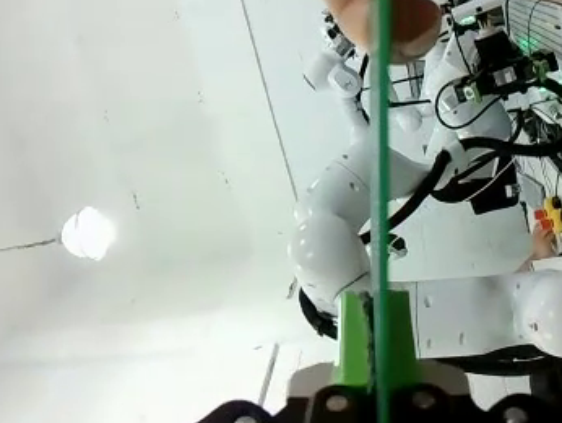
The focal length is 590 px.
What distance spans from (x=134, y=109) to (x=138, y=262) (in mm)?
1716

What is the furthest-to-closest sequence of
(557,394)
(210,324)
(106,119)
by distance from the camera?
(106,119) → (210,324) → (557,394)

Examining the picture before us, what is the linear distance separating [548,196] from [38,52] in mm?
4915

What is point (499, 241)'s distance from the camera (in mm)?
4694

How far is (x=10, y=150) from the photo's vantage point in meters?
5.767

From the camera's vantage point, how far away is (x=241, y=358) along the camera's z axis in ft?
14.734

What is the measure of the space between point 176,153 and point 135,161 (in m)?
0.443

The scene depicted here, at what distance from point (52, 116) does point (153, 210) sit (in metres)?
1.419

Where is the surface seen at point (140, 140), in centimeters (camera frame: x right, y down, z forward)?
(-139.3, -67.5, 562.5)

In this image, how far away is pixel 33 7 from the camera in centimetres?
508.5

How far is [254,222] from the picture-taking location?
5.921 m

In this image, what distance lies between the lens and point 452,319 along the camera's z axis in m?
0.749

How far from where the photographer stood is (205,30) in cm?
506.4

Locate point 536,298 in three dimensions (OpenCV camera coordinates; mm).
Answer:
(329, 118, 703)

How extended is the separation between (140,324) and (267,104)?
2339 millimetres

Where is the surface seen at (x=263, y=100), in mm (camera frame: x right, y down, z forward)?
(-167, -1021, 5328)

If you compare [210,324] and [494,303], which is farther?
[210,324]

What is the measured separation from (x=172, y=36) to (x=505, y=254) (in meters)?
3.508

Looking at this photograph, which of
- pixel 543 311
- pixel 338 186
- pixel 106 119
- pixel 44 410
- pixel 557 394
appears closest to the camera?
pixel 543 311

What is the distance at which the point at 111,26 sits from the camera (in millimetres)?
5117

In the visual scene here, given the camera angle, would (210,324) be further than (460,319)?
Yes

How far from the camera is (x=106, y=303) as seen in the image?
224.22 inches
